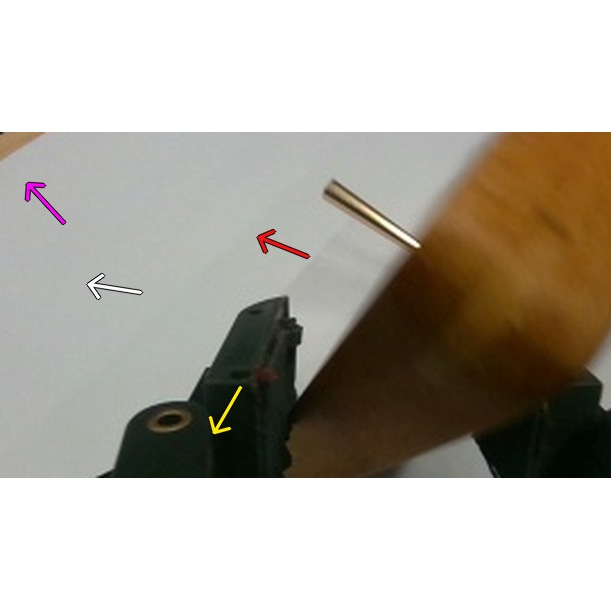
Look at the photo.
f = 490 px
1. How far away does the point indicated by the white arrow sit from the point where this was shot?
23.3 cm
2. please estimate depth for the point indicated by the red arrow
23.4 cm
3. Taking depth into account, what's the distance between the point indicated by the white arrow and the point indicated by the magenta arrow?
11.9 cm
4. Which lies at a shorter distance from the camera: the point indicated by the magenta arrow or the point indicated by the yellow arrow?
the point indicated by the yellow arrow
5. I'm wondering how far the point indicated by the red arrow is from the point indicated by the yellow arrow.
17.0 cm
